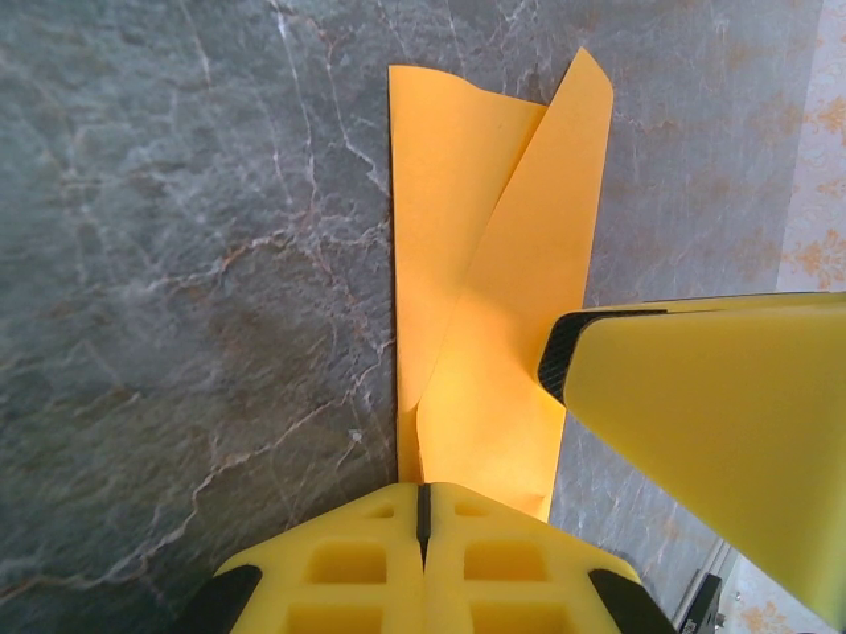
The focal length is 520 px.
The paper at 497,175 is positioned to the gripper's right.
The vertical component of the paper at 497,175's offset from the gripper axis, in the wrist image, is 5.2 cm up.
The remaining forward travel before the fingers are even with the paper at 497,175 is 3.8 cm.
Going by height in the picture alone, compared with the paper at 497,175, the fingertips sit lower.
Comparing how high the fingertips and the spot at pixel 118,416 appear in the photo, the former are lower.
